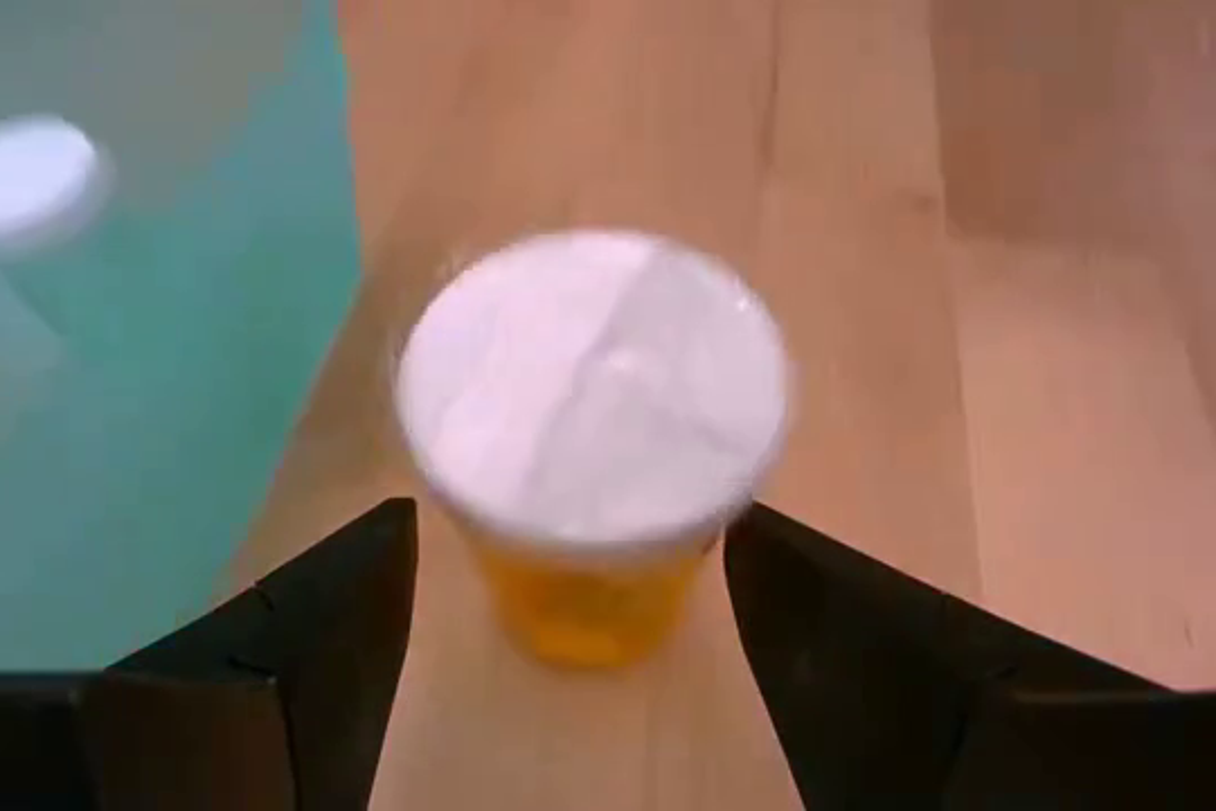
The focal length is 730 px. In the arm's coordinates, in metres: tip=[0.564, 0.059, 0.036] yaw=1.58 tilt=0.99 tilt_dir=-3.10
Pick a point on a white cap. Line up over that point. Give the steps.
White cap: at (593, 384)
Where the gripper would land: (574, 540)
Error right in the picture ≈ 0.002 m
Error up in the picture ≈ 0.007 m
Picture right, in the arm's axes = (cos(yaw), sin(yaw)) = (cos(1.58), sin(1.58)) = (-0.009, 1.000)
Picture up, in the arm's axes = (-sin(yaw), cos(yaw)) = (-1.000, -0.009)
Move = error right · picture right + error up · picture up = 0.002 · (-0.009, 1.000) + 0.007 · (-1.000, -0.009) = (-0.007, 0.002) m
Target = tip + move = (0.564, 0.059) + (-0.007, 0.002) = (0.557, 0.061) m
Distance to move = √((-0.007)² + 0.002²) = 0.007 m
Lined up before moving (within 0.02 m)? 0.007 < 0.02, so yes
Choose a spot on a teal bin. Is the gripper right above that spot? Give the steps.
Teal bin: at (21, 553)
Where the gripper would land: (574, 540)
Error right in the picture ≈ -0.113 m
Error up in the picture ≈ 0.016 m
Picture right, in the arm's axes = (cos(yaw), sin(yaw)) = (cos(1.58), sin(1.58)) = (-0.009, 1.000)
Picture up, in the arm's axes = (-sin(yaw), cos(yaw)) = (-1.000, -0.009)
Move = error right · picture right + error up · picture up = -0.113 · (-0.009, 1.000) + 0.016 · (-1.000, -0.009) = (-0.015, -0.113) m
Target = tip + move = (0.564, 0.059) + (-0.015, -0.113) = (0.549, -0.054) m
Distance to move = √((-0.015)² + (-0.113)²) = 0.114 m
Lined up (within 0.02 m)? 0.114 ≥ 0.02, so no
